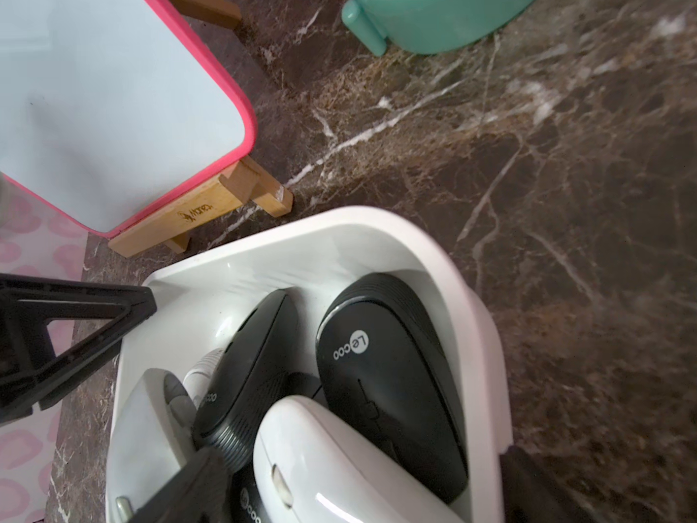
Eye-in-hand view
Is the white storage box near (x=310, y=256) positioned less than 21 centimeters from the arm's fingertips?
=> yes
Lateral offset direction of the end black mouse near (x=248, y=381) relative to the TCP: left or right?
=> left
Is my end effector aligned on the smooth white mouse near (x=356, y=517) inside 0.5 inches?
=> no
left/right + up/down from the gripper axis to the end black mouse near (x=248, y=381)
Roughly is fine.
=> left: 5 centimeters, then down: 3 centimeters
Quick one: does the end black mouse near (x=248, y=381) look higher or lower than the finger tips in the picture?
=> higher
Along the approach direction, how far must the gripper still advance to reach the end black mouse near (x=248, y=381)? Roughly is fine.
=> 6 centimeters
